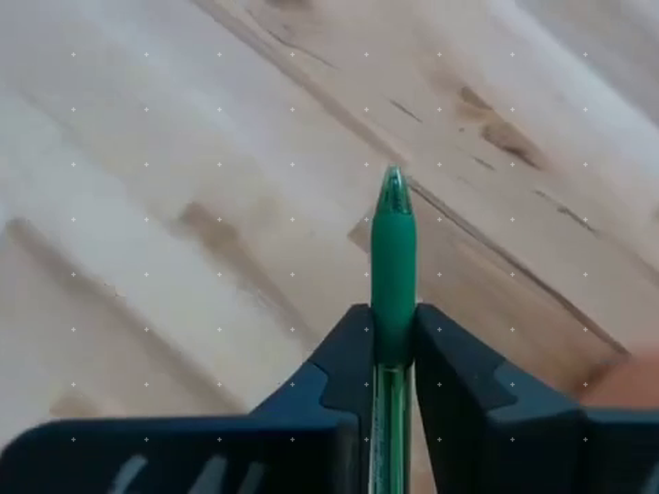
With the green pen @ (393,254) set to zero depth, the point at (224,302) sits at 11 centimetres.
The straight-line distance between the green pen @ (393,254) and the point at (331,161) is 11 centimetres.
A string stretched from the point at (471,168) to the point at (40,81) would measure 20 centimetres.
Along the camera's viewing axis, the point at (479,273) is 20 centimetres out.
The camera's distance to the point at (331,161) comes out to 20 centimetres.
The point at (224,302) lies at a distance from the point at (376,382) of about 12 centimetres.
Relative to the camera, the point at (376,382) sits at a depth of 9 centimetres.
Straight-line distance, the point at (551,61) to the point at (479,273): 10 centimetres.
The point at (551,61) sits 19 centimetres from the camera.
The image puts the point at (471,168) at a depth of 20 centimetres.
